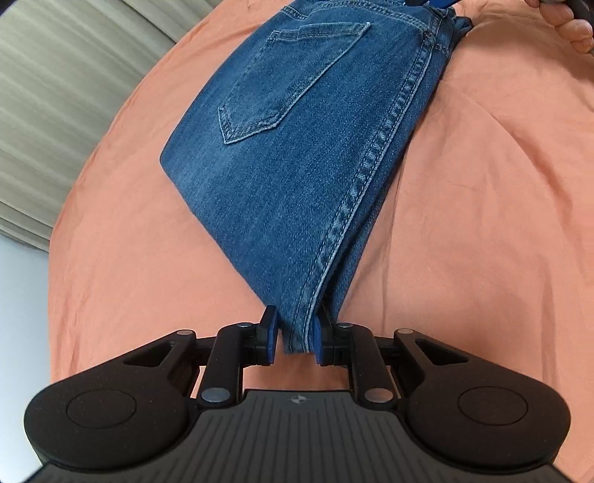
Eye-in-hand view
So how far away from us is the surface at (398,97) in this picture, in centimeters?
Approximately 14.8 centimeters
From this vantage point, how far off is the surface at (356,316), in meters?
Approximately 0.137 meters
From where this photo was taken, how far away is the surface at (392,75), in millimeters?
Approximately 152 millimeters
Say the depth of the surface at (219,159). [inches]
Approximately 8.5 inches
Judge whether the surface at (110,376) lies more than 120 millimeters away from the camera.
No
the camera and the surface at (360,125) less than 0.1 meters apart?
No
